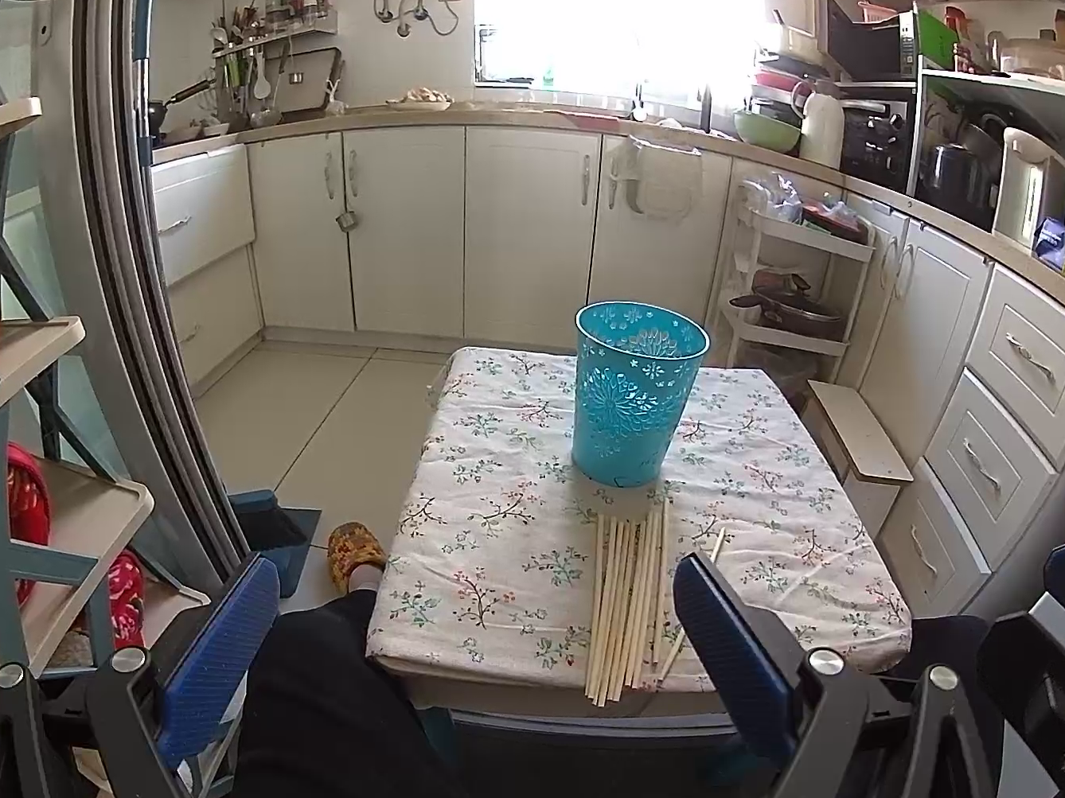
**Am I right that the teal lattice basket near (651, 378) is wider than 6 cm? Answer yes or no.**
Yes

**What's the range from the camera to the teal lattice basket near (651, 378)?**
0.402 m

